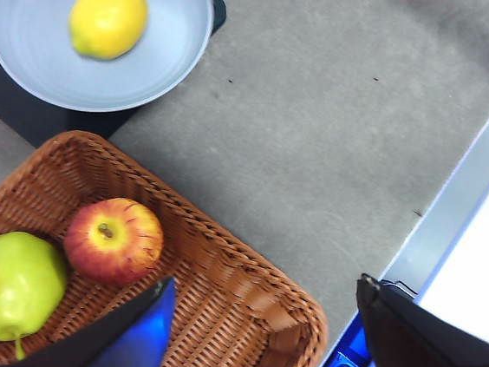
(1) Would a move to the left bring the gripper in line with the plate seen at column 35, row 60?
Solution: Yes
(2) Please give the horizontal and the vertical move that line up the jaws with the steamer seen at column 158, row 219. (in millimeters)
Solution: I don't see the steamer anywhere in the frame.
